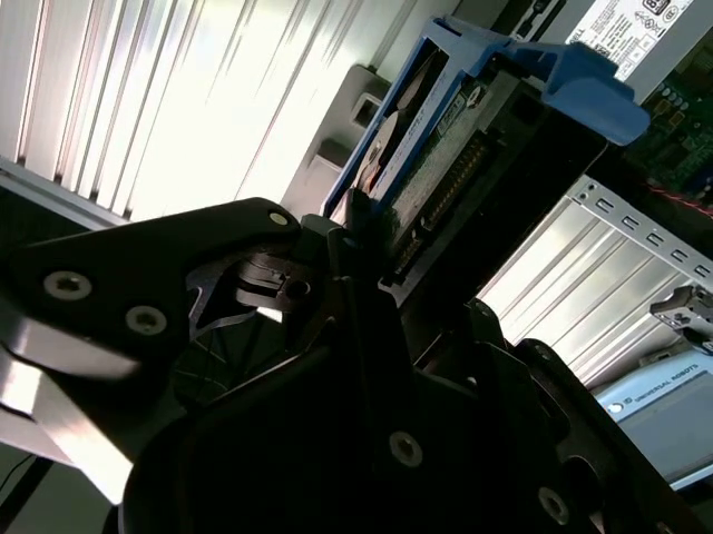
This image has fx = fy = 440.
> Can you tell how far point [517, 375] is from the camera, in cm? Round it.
10
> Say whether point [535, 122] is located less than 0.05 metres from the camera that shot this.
no
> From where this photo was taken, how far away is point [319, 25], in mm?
387
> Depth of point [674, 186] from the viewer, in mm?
421
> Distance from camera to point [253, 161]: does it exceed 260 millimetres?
yes
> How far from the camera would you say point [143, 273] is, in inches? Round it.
3
